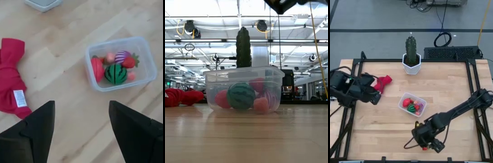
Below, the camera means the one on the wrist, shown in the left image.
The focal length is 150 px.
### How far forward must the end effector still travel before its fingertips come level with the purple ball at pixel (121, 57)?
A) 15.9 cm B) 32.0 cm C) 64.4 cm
B

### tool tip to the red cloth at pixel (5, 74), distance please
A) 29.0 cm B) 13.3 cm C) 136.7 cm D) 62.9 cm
A

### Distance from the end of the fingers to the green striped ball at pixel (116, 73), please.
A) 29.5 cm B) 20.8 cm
A

